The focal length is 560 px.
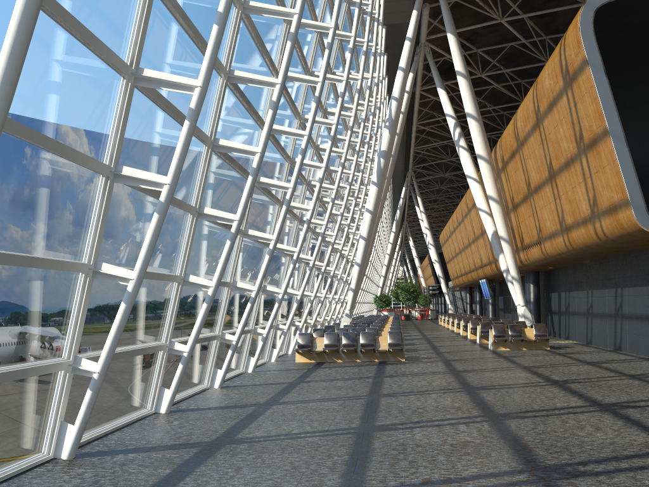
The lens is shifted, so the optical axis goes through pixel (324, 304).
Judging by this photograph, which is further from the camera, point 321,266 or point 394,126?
point 394,126

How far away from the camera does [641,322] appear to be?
16055mm

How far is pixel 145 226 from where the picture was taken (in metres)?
7.53

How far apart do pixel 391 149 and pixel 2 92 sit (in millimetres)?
20366

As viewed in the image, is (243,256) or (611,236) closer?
(243,256)

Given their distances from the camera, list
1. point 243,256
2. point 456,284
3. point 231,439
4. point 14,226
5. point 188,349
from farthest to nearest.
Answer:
point 456,284
point 243,256
point 188,349
point 231,439
point 14,226

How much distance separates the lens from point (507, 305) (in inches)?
1402

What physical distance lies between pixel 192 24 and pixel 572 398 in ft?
26.9

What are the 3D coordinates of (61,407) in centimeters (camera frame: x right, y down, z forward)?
(-300, 117, 636)

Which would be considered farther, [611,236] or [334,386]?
[611,236]

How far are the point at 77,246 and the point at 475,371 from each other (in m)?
9.96

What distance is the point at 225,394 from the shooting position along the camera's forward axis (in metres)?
10.8

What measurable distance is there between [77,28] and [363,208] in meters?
31.0

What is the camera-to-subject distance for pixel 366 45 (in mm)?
16685

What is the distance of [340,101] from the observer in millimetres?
14070

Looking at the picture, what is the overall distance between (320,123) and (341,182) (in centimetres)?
1008

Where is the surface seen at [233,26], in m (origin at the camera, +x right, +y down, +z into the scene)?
(-1.45, -4.41, 8.88)

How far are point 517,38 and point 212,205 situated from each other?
1224 inches

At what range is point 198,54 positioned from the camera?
7.93 meters

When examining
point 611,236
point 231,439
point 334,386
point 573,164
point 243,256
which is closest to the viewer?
point 231,439

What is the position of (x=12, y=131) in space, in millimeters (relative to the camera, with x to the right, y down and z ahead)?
(-2612, -1446, 4685)

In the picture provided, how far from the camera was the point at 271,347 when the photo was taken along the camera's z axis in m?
17.2

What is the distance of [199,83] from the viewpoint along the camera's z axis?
614cm
